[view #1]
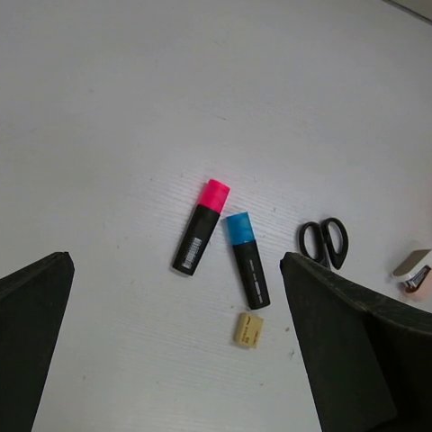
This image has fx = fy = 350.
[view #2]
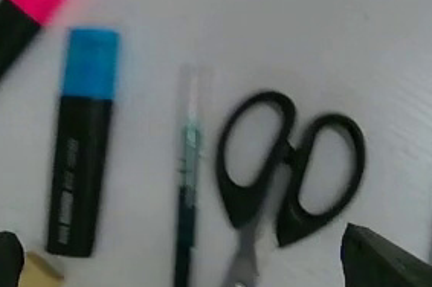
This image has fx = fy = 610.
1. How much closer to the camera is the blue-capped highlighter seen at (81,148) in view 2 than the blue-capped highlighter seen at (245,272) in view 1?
0.106 m
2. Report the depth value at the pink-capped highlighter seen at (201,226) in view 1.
about 0.368 m
